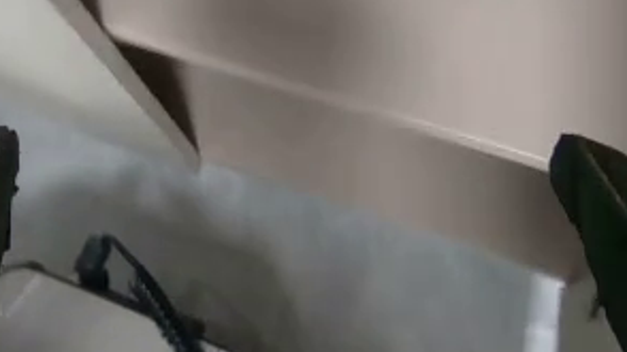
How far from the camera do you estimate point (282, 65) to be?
0.42 m

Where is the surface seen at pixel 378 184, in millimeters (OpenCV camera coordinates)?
(59, 8, 668)

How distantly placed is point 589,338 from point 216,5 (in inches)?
15.58

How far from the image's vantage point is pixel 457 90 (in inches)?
16.22

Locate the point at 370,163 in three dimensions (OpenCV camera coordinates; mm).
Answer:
(52, -12, 674)

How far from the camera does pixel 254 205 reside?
2.724ft

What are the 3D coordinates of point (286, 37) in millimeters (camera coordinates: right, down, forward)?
(-17, -85, 427)

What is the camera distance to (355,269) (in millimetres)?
806

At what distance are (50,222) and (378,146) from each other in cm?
43.9

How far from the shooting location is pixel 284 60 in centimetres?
42.2

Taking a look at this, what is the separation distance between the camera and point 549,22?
0.42m

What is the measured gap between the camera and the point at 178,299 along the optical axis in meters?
0.82

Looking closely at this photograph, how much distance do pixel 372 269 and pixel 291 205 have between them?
0.392 ft

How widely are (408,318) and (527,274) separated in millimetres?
138

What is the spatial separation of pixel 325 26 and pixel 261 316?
46.2 cm

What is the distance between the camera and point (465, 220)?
0.66 meters

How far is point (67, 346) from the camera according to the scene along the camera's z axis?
600 millimetres

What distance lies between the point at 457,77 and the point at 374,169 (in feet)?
0.86
